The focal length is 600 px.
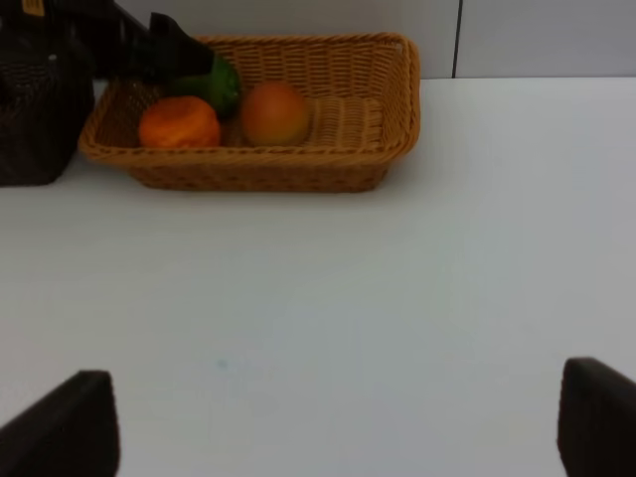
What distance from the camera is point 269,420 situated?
0.404 m

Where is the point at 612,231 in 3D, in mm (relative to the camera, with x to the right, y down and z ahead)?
(240, -10, 490)

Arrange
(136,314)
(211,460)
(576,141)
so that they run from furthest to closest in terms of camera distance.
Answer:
(576,141) > (136,314) > (211,460)

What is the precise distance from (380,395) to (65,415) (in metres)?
0.331

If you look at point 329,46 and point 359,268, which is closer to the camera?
point 359,268

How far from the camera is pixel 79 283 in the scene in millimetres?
506

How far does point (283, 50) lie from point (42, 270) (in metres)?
0.313

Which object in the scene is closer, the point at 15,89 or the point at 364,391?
the point at 364,391

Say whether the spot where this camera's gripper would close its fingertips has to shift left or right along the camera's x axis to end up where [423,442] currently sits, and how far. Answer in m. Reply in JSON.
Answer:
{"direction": "right", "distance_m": 0.064}

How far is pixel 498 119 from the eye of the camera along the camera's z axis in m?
0.607

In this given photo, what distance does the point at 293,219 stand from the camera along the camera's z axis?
1.761ft

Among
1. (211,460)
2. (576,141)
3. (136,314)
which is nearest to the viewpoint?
(211,460)

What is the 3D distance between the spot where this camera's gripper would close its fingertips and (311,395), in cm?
30.4

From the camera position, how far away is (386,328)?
44.7 centimetres

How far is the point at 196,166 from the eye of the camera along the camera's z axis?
520mm

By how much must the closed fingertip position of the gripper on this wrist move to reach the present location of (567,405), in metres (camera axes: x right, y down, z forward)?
(0.043, 0.000, -0.005)

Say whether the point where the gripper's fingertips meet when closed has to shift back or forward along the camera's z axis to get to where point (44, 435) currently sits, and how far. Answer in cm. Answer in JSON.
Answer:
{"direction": "back", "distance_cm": 2.8}

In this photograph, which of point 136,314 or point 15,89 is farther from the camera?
point 15,89

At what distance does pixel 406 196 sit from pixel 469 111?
0.470 feet

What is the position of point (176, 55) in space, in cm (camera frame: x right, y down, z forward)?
(-11.9, -15.9, 51.1)

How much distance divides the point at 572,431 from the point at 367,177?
418 mm

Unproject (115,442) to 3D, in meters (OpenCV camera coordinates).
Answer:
(-0.040, 0.040, 0.120)

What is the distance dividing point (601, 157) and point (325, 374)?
0.332 m

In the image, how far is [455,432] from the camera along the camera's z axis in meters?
0.386

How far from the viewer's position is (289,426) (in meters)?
0.400

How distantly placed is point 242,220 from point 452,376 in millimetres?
234

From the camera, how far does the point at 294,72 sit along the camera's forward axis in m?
0.627
